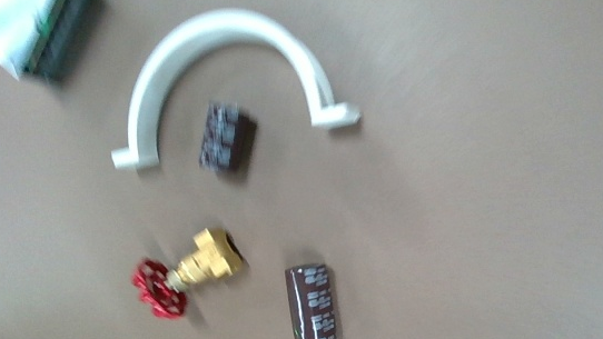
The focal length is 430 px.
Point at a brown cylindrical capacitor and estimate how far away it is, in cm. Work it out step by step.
Location: (314, 309)
Opposite edges: (291, 312), (336, 306)
Span in the image = sqrt((336 - 291)^2 + (312 - 306)^2) = 45 px
Real span: about 3.3 cm
Distance from the camera = focal length * real span / span in the image = 430 * 3.3 / 45 = 31.5 cm
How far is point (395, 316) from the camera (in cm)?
30.9
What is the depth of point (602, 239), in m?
0.267
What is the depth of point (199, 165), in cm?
34.6
